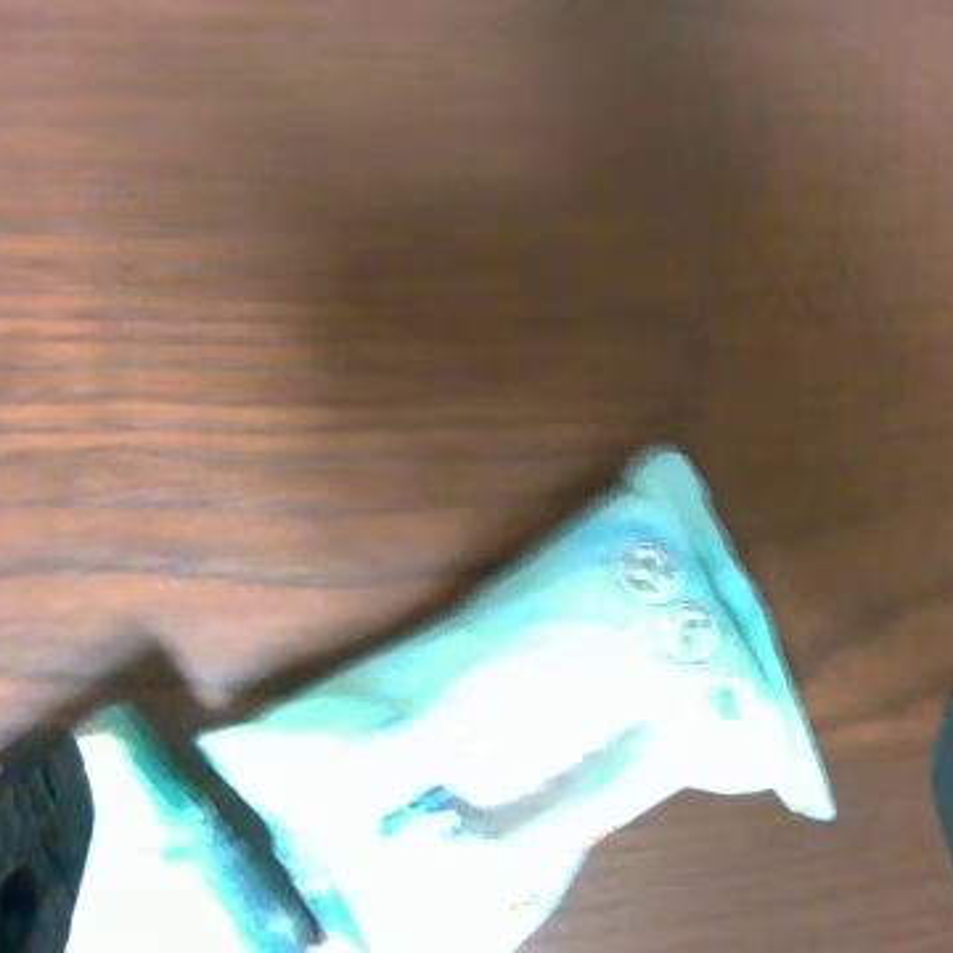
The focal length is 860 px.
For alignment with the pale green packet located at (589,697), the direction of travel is right.
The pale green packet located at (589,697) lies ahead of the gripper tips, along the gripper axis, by 6 centimetres.
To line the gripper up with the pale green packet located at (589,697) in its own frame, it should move 2 centimetres to the right and 4 centimetres down.
